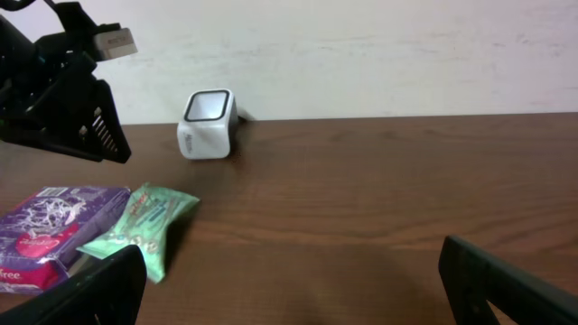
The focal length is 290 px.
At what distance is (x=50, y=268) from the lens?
261 millimetres

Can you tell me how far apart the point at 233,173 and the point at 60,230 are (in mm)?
225

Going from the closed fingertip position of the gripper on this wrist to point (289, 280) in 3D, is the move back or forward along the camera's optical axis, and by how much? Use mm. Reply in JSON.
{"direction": "forward", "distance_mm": 187}

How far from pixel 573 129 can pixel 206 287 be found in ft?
1.98

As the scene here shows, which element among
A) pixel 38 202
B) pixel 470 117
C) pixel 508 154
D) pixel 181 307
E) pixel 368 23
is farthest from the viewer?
pixel 470 117

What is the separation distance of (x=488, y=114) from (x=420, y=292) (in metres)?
0.45

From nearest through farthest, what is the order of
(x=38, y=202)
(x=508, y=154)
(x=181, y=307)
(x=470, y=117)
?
(x=181, y=307) → (x=38, y=202) → (x=508, y=154) → (x=470, y=117)

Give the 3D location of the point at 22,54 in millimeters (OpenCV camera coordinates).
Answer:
(-183, -74, 202)

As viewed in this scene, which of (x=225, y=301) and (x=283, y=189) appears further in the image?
(x=283, y=189)

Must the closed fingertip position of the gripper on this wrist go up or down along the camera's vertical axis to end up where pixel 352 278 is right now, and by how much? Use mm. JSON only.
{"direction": "down", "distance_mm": 76}

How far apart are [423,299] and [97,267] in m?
0.26

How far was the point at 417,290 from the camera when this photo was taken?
10.24 inches

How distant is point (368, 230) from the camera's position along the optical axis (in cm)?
32.6

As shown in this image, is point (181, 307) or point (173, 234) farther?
point (173, 234)

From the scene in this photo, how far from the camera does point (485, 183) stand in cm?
37.7

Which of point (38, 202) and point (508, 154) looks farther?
point (508, 154)

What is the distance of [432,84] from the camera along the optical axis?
54.1 cm

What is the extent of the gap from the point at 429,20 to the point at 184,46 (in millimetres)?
446

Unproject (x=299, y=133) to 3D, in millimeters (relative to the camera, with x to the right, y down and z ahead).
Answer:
(25, -53, 555)

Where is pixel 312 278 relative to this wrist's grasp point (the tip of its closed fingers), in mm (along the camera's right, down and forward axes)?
(26, 78, 185)

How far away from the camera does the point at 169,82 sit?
61.1cm

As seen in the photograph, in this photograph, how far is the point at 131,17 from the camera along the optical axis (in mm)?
554

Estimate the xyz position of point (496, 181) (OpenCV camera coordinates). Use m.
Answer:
(0.273, 0.027, 0.378)

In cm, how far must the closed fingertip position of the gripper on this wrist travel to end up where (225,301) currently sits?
20.5

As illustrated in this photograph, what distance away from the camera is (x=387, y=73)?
542 mm

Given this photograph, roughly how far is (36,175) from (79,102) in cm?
40.5

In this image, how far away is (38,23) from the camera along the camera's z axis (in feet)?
1.93
